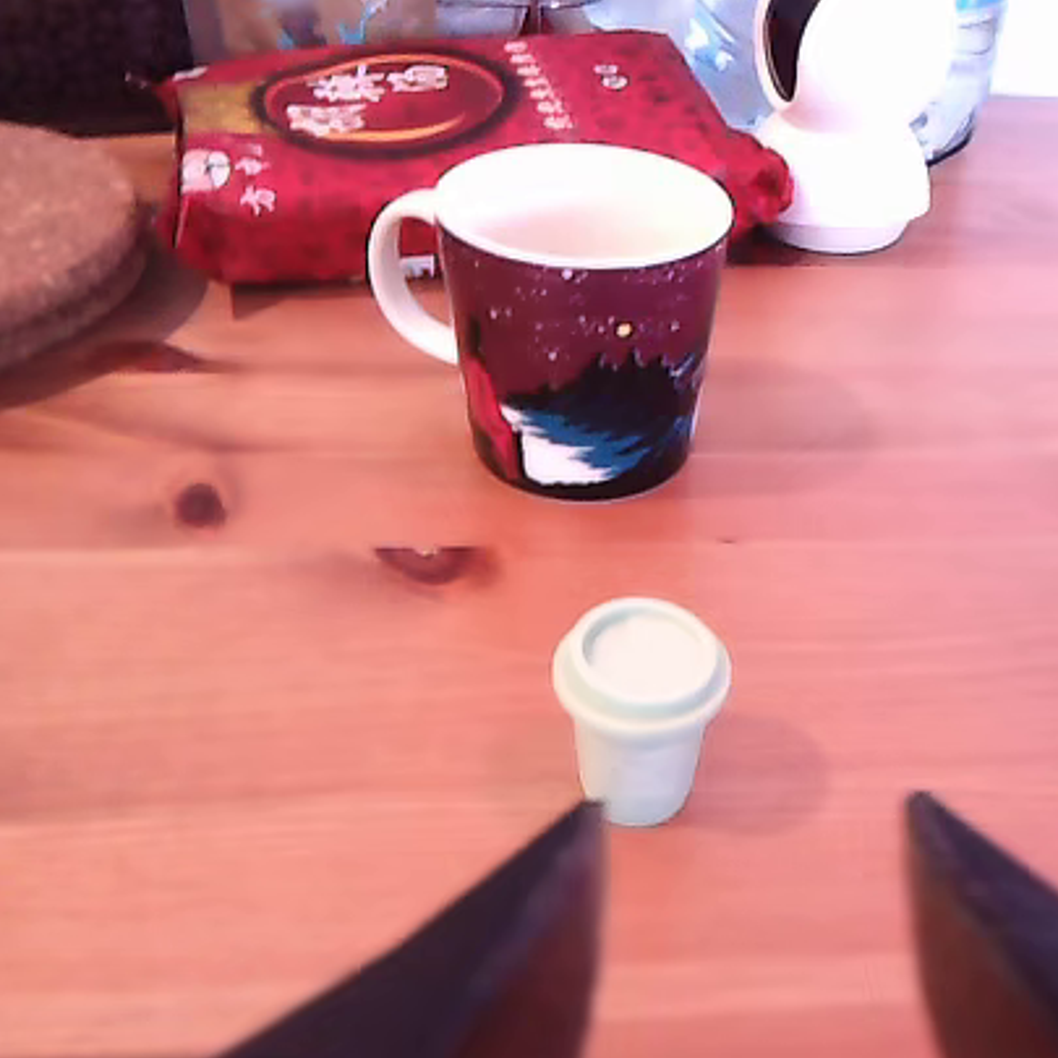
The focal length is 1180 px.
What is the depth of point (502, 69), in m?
0.509
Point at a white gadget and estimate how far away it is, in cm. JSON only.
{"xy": [855, 79], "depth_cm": 46.3}
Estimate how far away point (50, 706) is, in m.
0.280
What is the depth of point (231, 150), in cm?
42.8
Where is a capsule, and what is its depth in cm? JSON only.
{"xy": [641, 704], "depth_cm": 23.4}
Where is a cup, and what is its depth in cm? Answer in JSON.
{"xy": [583, 320], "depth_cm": 31.0}
